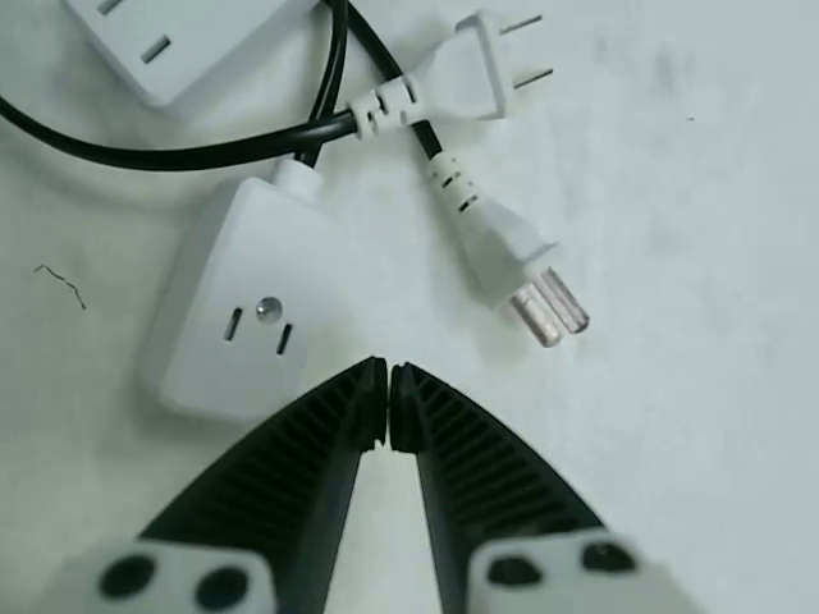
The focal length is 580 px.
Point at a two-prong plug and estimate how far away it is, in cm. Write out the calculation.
Pixel: (507, 252)
Opposite edges: (469, 263), (536, 231)
Size in pixels = sqrt((536 - 469)**2 + (263 - 231)**2) = 74 px
Actual size ~ 1.7 cm
Depth = focal length * actual size / size in pixels = 580 * 1.7 / 74 = 13.3 cm
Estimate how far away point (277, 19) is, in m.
0.123
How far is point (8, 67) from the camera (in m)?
0.130
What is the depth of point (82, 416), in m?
0.135
